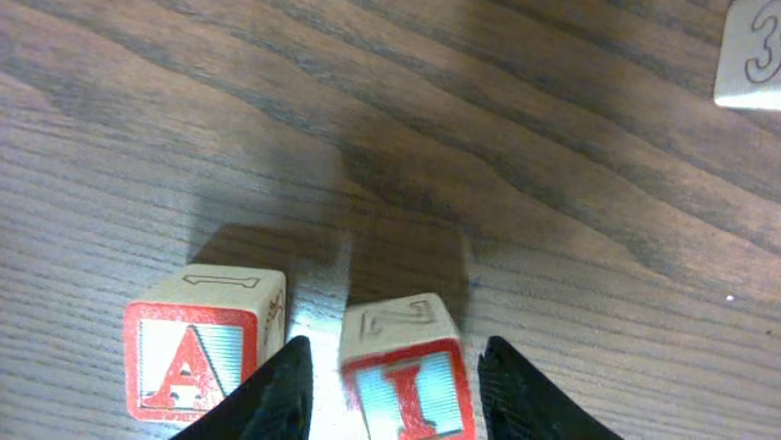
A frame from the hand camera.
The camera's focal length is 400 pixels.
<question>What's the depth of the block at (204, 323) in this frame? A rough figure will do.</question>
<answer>8cm</answer>
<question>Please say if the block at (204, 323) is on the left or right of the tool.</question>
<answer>left</answer>
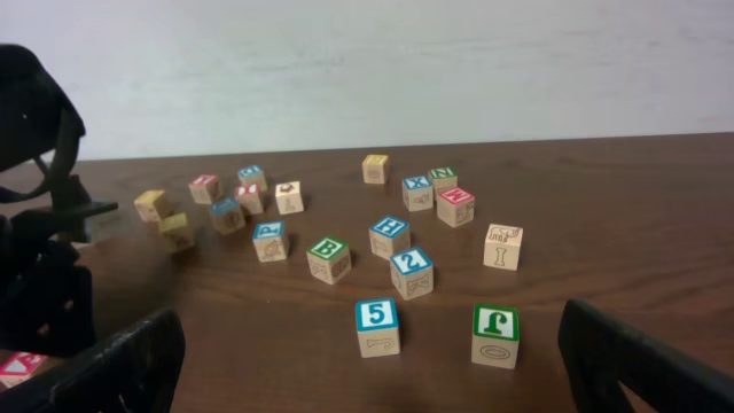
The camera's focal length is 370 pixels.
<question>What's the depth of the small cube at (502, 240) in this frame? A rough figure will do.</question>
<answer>33cm</answer>
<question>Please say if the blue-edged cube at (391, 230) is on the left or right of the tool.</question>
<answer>right</answer>
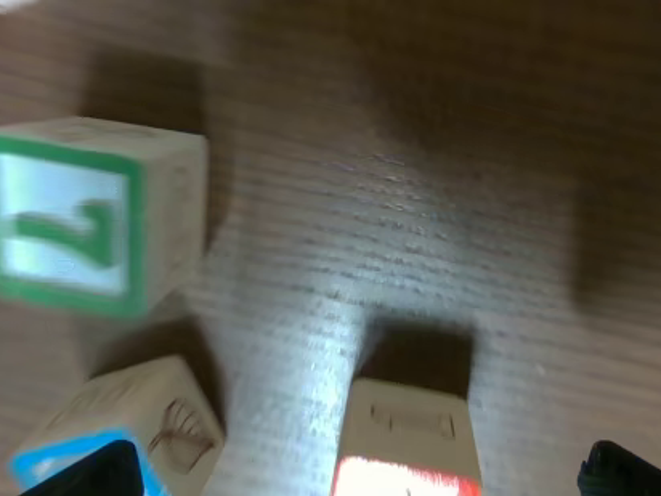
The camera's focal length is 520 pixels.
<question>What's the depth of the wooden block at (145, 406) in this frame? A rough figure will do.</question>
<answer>11cm</answer>
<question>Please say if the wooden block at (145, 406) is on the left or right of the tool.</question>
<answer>left</answer>
